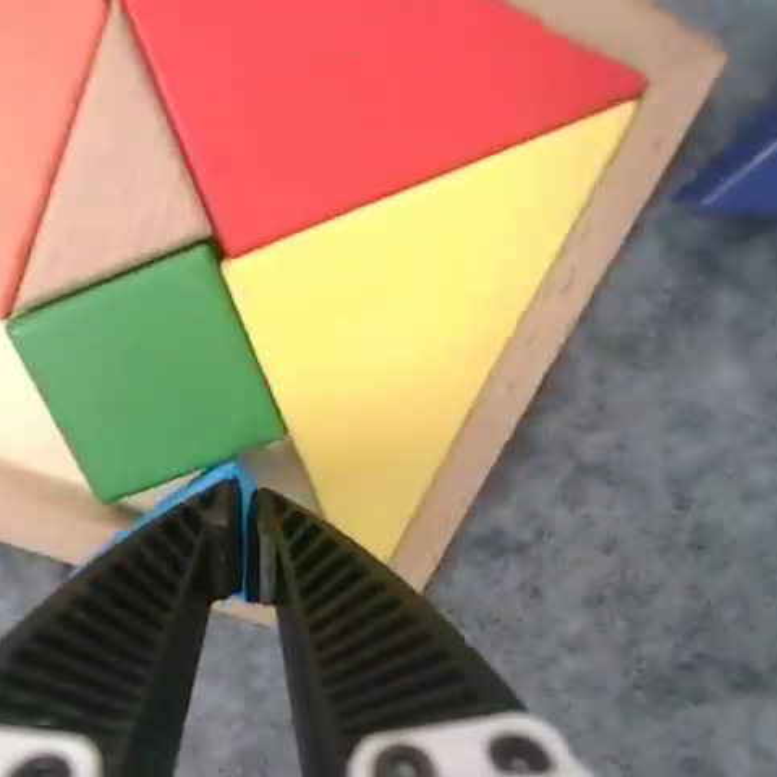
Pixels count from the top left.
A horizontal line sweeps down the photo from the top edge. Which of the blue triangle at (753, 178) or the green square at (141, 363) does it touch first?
The blue triangle.
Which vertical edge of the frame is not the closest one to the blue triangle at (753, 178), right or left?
Left.
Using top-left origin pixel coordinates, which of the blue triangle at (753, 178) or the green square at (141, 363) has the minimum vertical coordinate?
The blue triangle.
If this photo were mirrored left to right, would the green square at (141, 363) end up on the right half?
Yes.
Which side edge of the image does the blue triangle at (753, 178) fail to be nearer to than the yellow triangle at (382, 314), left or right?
Left.
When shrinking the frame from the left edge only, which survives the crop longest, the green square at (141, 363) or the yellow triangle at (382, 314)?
The yellow triangle.
